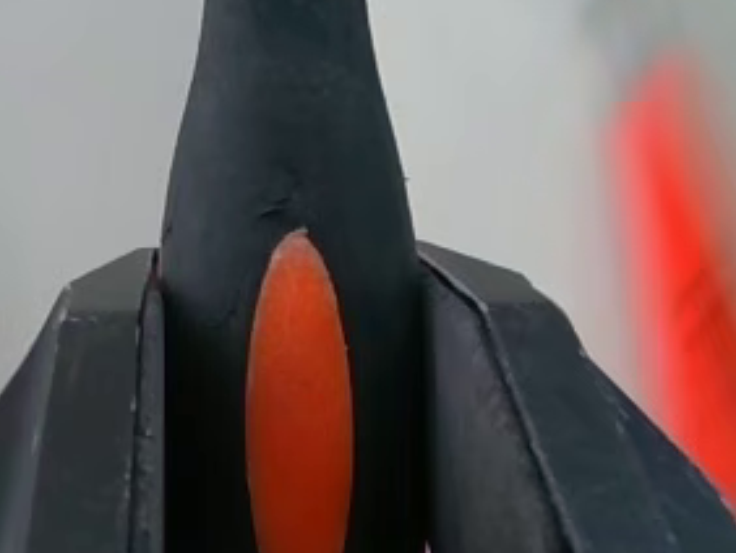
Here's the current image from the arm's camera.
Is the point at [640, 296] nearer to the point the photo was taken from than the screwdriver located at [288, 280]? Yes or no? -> no
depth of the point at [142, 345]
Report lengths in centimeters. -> It's about 7.2 centimeters away.
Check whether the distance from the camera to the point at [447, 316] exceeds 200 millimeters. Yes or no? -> no
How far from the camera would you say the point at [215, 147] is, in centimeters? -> Maybe 7.9 centimeters.
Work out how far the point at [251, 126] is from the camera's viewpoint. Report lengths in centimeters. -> Roughly 7.9 centimeters from the viewpoint.
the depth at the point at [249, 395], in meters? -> The depth is 0.078 meters.
